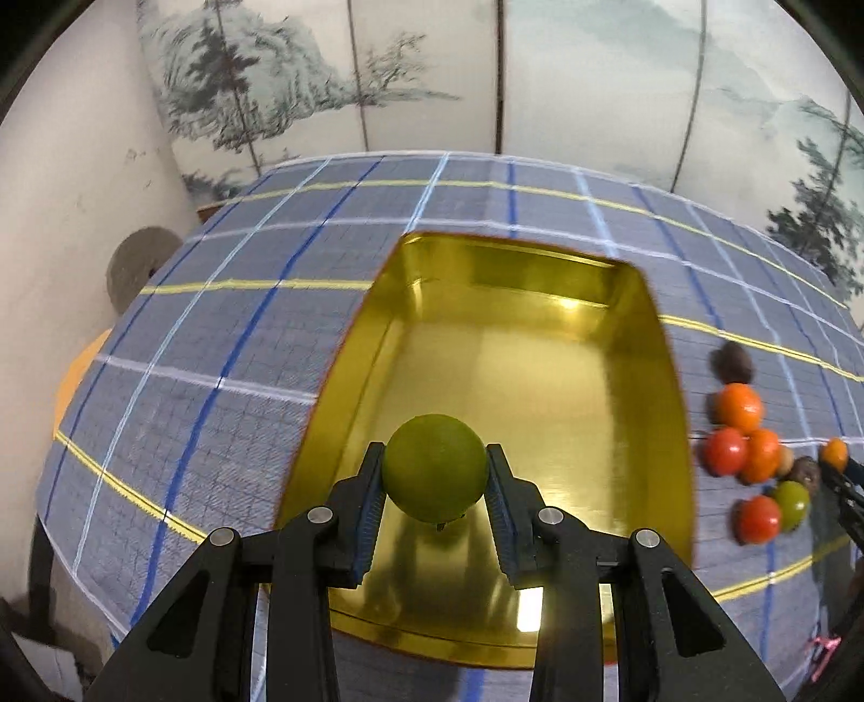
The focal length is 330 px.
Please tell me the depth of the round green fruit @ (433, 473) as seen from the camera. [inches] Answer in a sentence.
The distance between the lens and the round green fruit @ (433, 473) is 3.8 inches.
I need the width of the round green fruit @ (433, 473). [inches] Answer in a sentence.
A gripper closing on the round green fruit @ (433, 473) needs an opening of about 1.4 inches.
